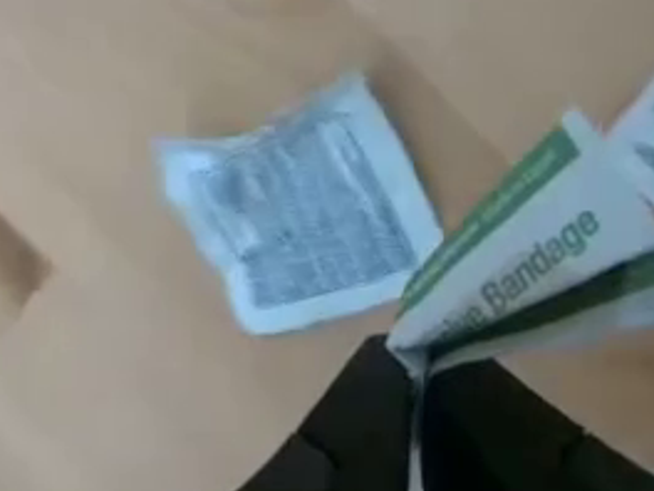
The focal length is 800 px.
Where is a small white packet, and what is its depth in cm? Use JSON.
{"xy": [300, 199], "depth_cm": 15.3}
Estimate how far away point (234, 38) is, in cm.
14.8
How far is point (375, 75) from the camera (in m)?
0.141
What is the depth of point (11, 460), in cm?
21.3
